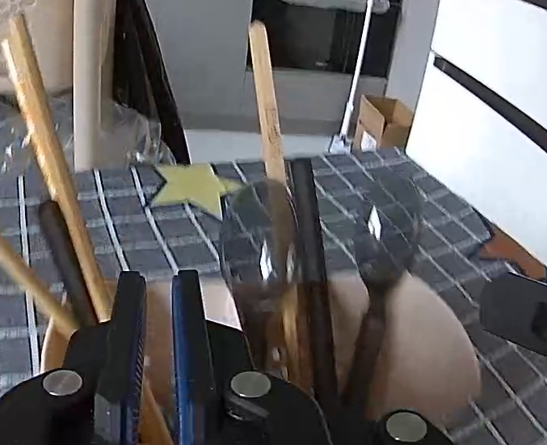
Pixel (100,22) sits forty-one centimetres from the camera.
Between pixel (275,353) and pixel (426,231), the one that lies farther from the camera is pixel (426,231).
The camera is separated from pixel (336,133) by two hundred three centimetres.
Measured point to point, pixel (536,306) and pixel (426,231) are thirty-nine centimetres apart.
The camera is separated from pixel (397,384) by twenty-one centimetres.
